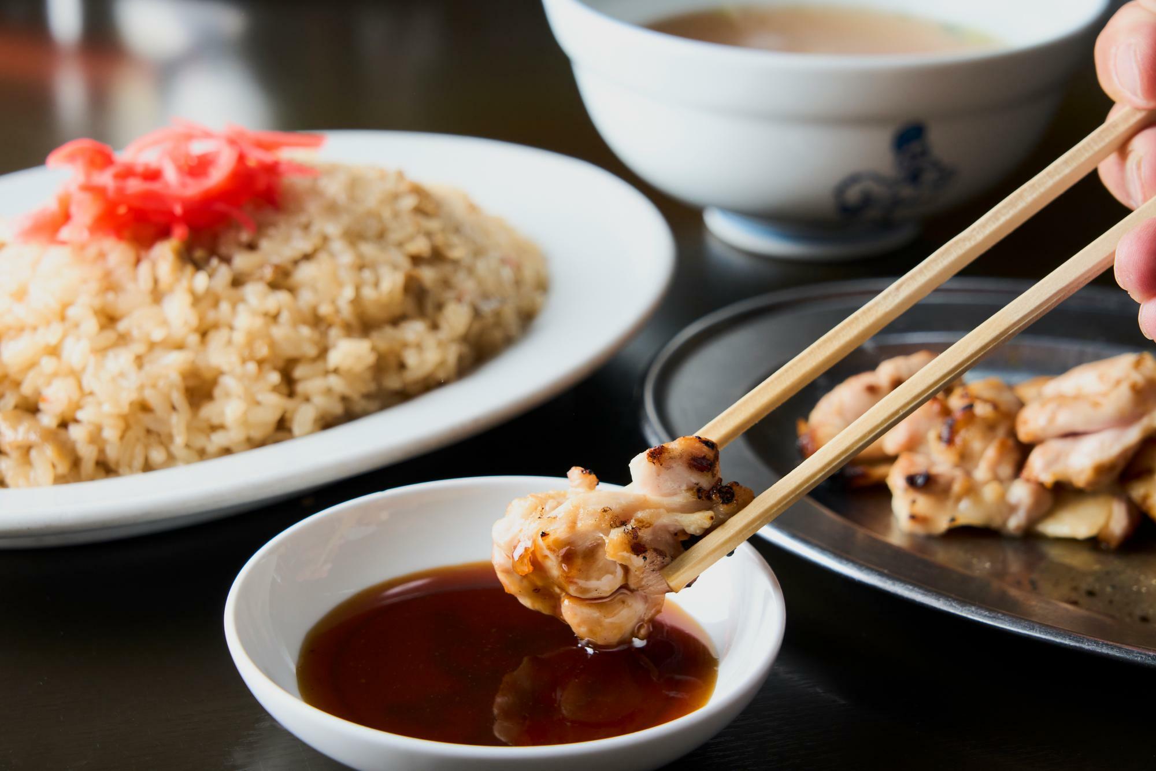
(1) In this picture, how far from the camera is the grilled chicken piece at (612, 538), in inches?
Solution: Around 11.6 in.
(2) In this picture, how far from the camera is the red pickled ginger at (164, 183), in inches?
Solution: Around 16.6 in.
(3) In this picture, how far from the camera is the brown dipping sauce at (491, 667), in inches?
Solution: Around 12.2 in.
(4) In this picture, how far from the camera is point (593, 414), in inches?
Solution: Around 17.3 in.
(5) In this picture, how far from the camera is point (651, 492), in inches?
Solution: Around 11.9 in.
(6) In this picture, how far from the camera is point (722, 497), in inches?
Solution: Around 11.9 in.
